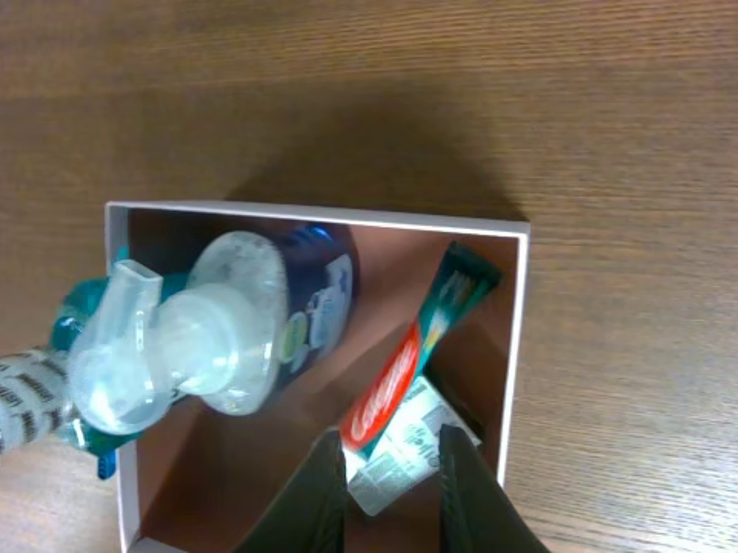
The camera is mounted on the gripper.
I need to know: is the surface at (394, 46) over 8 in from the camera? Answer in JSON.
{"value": true}
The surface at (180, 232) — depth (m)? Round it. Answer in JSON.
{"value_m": 0.27}
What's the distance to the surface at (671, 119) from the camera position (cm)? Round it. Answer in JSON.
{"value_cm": 24}
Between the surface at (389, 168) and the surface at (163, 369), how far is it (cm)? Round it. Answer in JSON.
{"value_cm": 17}
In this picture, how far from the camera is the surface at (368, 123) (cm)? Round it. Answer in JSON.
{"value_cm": 28}
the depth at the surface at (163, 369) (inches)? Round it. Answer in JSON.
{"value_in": 7}
